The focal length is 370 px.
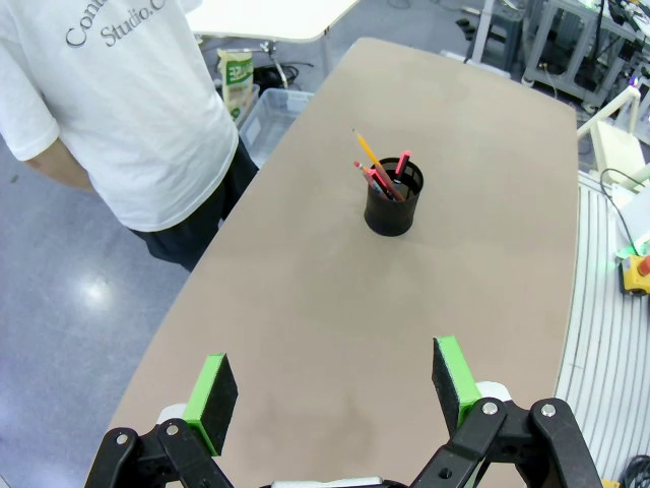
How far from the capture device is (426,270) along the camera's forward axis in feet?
1.844

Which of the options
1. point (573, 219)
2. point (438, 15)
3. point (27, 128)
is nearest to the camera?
point (27, 128)

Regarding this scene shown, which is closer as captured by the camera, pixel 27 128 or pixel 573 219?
pixel 27 128

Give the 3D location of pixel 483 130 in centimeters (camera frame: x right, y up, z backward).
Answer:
(33.3, 25.3, -70.0)

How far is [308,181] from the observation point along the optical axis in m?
0.648

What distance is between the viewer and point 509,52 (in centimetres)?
209.6

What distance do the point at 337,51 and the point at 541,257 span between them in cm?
230.7

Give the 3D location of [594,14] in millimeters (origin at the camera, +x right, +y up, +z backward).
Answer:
(1579, 1387, -1405)

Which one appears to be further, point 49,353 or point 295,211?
point 49,353

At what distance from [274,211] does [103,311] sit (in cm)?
141.2

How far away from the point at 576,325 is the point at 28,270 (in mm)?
2514

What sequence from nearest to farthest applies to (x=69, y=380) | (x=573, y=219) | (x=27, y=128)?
(x=27, y=128), (x=573, y=219), (x=69, y=380)

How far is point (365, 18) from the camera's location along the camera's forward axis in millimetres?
2592

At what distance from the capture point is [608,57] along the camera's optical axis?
1.894 m

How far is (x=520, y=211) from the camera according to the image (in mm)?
607

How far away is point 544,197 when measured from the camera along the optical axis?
0.619 m

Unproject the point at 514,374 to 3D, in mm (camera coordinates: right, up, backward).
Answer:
(281, -184, -478)

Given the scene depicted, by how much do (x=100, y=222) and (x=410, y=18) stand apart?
2.772 metres

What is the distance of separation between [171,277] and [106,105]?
1.238m

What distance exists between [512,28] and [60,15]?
2538 mm

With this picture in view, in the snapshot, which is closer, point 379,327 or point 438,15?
point 379,327

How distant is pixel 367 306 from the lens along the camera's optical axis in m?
0.540

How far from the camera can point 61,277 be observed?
1.649 meters
